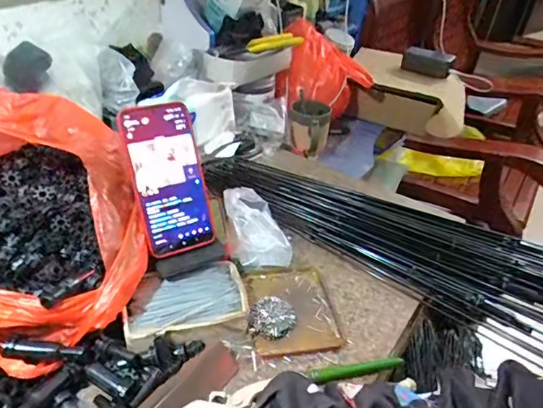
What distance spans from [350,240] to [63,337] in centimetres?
37.1

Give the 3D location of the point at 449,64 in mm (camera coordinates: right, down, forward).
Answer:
(459, -358, 1097)

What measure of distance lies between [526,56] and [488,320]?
2.265 m

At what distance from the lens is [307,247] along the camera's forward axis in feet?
1.967

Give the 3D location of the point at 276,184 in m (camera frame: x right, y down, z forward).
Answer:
(0.007, -0.030, 0.674)

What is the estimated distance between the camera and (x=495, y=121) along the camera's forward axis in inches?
79.69

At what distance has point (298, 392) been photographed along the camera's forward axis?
31.3cm

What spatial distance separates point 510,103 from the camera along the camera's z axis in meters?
1.883

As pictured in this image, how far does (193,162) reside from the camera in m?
0.482

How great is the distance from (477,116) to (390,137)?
1118 mm

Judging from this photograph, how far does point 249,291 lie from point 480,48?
2098 millimetres

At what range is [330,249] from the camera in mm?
594

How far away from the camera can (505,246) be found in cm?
58.6

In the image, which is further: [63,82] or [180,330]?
[63,82]

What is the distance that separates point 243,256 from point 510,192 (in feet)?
4.269

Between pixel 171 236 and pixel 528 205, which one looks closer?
pixel 171 236

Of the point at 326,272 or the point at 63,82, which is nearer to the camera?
the point at 326,272

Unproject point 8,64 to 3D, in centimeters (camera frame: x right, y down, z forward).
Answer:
(-34.7, -18.3, 56.2)

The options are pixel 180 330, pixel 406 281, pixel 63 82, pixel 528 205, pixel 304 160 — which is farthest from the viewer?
pixel 528 205

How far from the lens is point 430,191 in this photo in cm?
156.1

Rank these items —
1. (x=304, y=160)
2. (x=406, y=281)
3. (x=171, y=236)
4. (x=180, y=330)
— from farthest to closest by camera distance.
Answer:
1. (x=304, y=160)
2. (x=406, y=281)
3. (x=171, y=236)
4. (x=180, y=330)

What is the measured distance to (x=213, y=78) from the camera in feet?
2.756

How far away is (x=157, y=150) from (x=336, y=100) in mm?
579
